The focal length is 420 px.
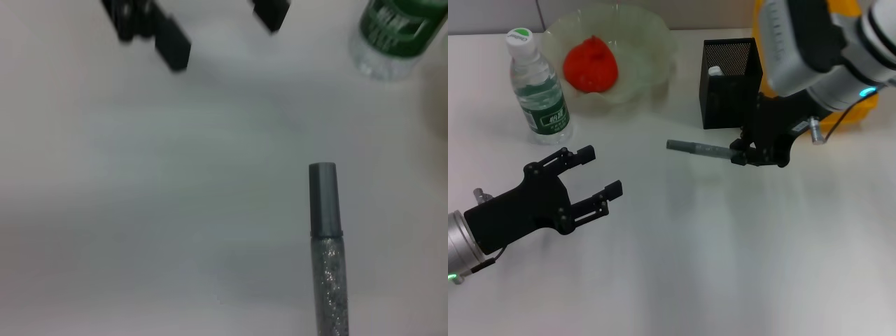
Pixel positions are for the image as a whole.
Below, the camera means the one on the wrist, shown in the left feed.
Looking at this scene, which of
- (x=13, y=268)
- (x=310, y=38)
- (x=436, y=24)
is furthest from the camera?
(x=310, y=38)

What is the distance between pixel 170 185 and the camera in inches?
11.84

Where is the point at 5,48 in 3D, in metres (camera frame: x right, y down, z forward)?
(-0.178, -0.096, 0.341)

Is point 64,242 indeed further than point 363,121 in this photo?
No

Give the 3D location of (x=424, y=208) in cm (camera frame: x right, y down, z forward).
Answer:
(14.3, 2.9, 31.2)

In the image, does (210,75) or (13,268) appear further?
(210,75)

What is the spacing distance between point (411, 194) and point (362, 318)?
10.2 cm

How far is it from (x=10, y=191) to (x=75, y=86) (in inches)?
3.73

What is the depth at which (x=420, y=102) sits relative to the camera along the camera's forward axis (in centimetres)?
35.9

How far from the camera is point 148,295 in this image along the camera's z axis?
26.4 centimetres

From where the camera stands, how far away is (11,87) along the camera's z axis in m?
0.325

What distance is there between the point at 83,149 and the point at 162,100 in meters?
0.071

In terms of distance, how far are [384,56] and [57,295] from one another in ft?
0.962

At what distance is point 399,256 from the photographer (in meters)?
0.293

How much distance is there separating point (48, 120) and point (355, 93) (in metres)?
0.243

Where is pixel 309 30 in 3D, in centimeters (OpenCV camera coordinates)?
(7.2, -12.5, 38.5)

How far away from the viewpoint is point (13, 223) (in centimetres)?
27.7

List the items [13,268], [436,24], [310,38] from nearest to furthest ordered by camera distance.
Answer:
[13,268], [436,24], [310,38]

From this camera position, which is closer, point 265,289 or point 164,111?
point 265,289

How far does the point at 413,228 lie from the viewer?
30.4 cm

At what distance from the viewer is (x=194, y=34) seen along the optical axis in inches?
14.52

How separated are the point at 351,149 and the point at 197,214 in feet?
0.430

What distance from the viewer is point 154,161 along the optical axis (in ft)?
1.011
